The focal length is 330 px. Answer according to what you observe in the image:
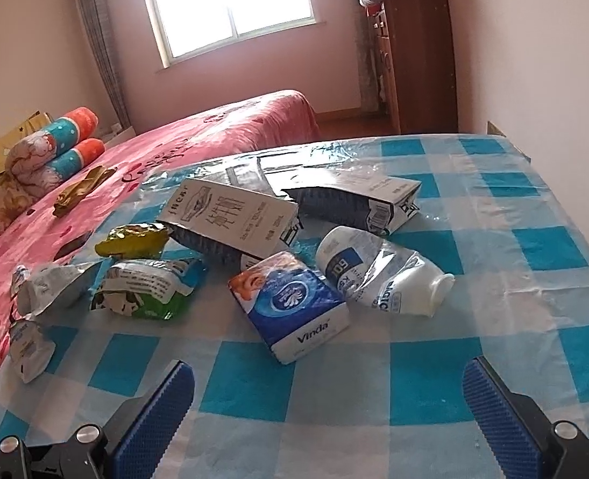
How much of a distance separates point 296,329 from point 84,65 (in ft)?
11.75

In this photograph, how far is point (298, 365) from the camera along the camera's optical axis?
7.61 inches

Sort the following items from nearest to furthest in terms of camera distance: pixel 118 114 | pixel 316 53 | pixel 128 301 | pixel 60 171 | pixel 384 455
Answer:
pixel 384 455
pixel 128 301
pixel 60 171
pixel 316 53
pixel 118 114

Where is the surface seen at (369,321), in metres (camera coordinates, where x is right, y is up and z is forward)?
(0.049, -0.053, 0.208)

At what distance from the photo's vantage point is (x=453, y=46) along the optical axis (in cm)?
125.5

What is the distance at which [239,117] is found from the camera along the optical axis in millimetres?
1324

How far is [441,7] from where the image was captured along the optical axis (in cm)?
116.0

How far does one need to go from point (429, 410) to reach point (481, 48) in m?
1.28

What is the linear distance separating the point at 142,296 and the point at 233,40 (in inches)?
111.08

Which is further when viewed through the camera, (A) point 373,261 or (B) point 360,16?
(B) point 360,16

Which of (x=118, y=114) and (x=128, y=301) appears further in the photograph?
(x=118, y=114)

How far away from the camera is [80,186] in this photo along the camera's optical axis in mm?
1157

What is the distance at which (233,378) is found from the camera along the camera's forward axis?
7.67 inches

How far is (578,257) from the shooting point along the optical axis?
197 mm

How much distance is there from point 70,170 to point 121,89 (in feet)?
4.59

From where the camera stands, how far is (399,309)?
192 millimetres

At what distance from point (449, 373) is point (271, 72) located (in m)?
2.81

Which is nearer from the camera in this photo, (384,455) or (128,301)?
(384,455)

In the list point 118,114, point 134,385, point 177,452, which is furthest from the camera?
point 118,114

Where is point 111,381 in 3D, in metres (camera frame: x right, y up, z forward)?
(-0.145, -0.104, 0.211)

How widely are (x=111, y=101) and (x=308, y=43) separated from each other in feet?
6.36

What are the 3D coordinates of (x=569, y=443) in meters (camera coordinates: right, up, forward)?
(0.063, -0.046, 0.045)

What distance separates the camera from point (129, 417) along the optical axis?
0.238 feet
